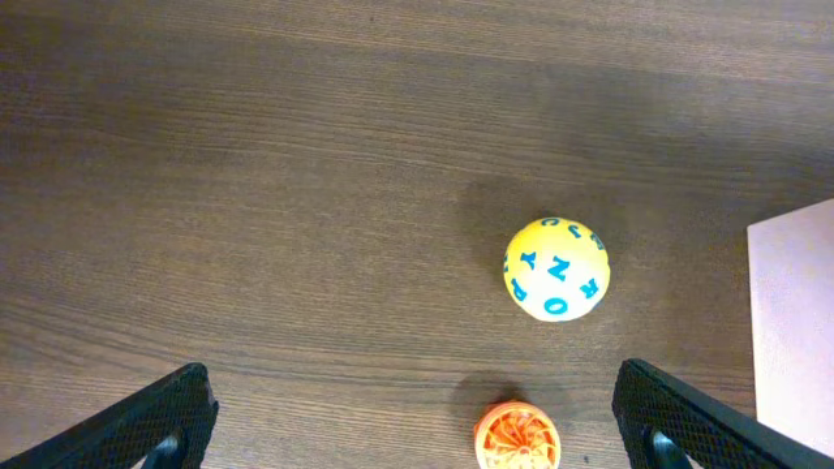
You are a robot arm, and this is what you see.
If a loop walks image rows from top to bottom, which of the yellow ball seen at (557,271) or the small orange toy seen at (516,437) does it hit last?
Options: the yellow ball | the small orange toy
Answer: the small orange toy
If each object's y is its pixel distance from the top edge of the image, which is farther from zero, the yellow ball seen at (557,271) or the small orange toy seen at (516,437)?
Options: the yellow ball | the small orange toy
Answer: the small orange toy
